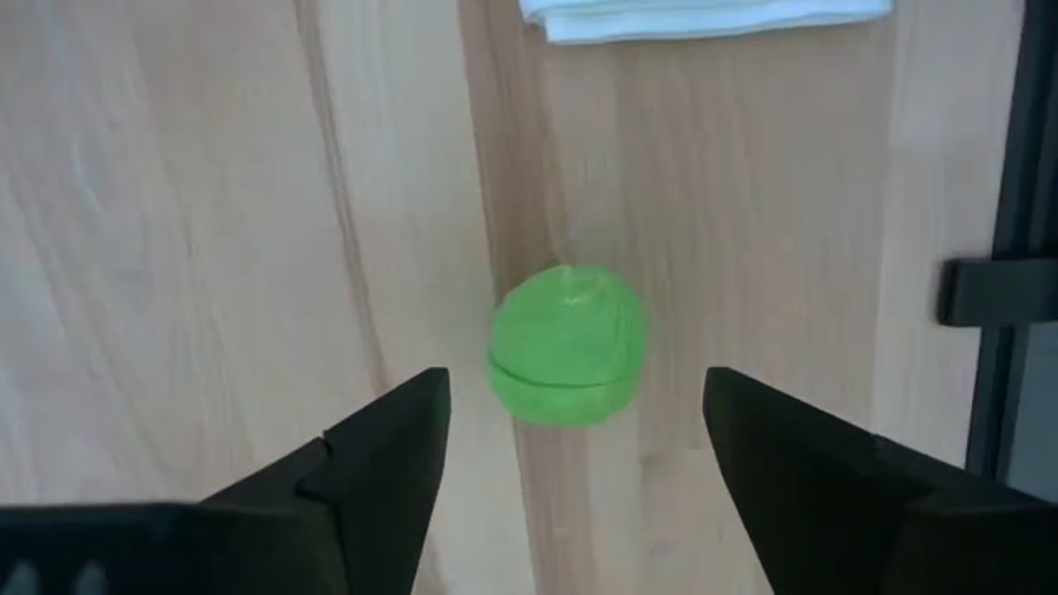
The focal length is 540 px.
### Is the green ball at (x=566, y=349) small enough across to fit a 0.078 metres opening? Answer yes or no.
Yes.

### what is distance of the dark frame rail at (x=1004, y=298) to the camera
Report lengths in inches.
7.3

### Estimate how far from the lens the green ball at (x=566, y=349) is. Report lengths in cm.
14.5

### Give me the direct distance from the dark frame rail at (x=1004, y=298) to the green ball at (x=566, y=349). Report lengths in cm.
16.2

